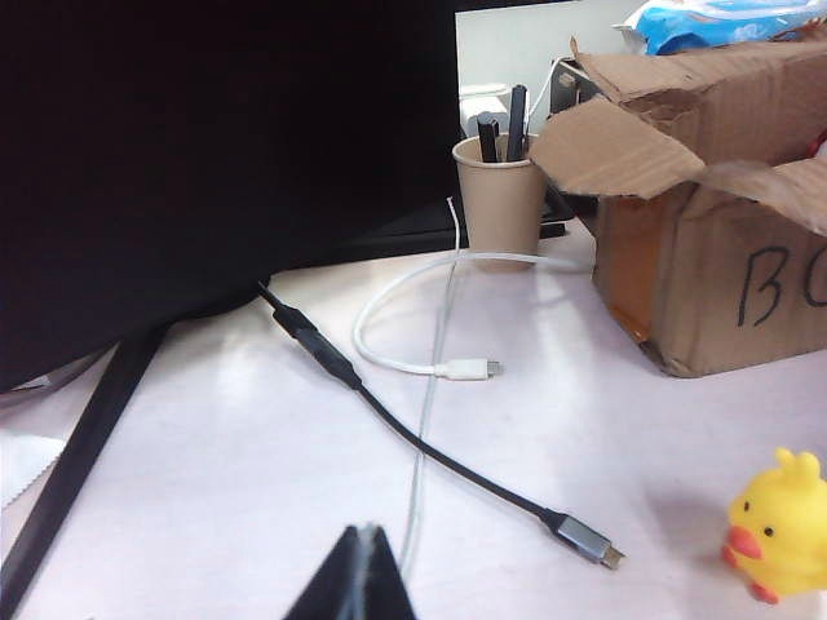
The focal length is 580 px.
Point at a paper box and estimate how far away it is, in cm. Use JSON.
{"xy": [711, 271], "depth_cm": 30.3}
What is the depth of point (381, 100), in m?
0.39
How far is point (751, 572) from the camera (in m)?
0.23
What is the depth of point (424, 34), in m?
0.39
